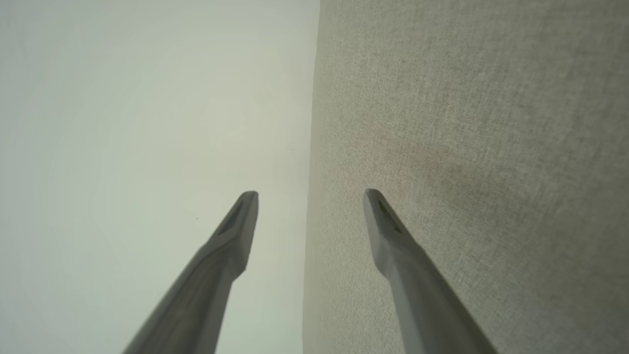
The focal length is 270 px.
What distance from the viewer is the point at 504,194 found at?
0.329 feet

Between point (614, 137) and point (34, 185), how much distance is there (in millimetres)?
835

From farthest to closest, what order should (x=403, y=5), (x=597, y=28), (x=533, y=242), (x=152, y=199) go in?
1. (x=152, y=199)
2. (x=403, y=5)
3. (x=533, y=242)
4. (x=597, y=28)

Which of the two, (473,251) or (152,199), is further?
(152,199)

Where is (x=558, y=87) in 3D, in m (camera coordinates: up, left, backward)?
(0.029, -0.079, -0.081)

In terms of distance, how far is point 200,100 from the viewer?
55.0cm

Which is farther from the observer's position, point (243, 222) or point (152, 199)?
point (152, 199)

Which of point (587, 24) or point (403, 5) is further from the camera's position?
point (403, 5)

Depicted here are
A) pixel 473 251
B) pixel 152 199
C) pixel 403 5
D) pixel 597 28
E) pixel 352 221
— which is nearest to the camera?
pixel 597 28

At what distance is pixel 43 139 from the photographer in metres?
0.514

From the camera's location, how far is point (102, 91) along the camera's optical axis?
19.87 inches

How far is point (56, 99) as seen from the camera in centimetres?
49.2

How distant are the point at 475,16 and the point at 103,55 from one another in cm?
60.2

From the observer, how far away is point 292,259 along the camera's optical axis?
80.4 cm

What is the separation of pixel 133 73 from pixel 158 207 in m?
0.303

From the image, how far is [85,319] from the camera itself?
73.4 cm

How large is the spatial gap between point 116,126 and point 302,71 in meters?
0.398

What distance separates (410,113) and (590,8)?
0.080 m

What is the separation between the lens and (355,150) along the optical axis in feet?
0.706

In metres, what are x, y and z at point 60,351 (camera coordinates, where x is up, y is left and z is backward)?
(-0.539, 0.791, -0.754)

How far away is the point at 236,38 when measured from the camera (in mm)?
514

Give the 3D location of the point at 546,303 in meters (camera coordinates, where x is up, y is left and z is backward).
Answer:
(-0.046, -0.084, -0.087)

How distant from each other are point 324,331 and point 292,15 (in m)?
0.547
